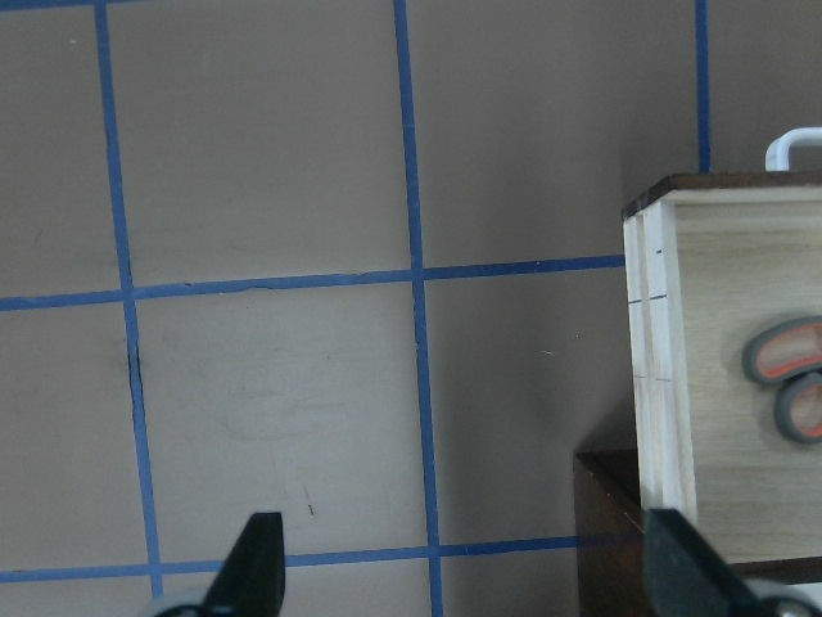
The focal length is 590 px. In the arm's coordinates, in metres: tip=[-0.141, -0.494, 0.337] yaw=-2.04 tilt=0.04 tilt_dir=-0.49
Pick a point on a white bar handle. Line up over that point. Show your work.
White bar handle: at (777, 161)
Spot straight below the gripper: (429, 352)
Error right in the picture ≈ 0.210 m
Error up in the picture ≈ 0.132 m
Picture right, in the arm's axes = (cos(yaw), sin(yaw)) = (cos(-2.04), sin(-2.04)) = (-0.452, -0.892)
Picture up, in the arm's axes = (-sin(yaw), cos(yaw)) = (0.892, -0.452)
Move = error right * picture right + error up * picture up = 0.210 * (-0.452, -0.892) + 0.132 * (0.892, -0.452) = (0.023, -0.247) m
Goal = tip + move = (-0.141, -0.494) + (0.023, -0.247) = (-0.118, -0.741) m
Length of the move = sqrt(0.023^2 + (-0.247)^2) = 0.248 m
Lined up before moving (within 0.02 m)? 0.248 >= 0.02, so no
